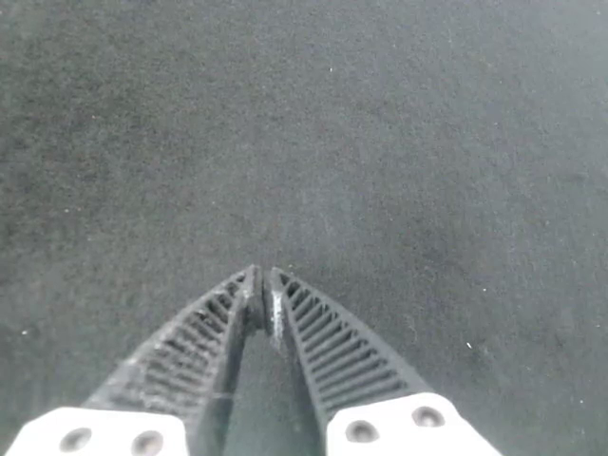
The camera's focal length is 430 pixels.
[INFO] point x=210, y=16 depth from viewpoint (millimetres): 209
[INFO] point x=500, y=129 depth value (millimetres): 228
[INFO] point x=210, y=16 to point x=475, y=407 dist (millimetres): 208
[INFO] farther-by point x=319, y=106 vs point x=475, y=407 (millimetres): 35
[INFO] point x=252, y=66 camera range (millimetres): 204
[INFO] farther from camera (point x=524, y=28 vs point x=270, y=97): point x=524, y=28
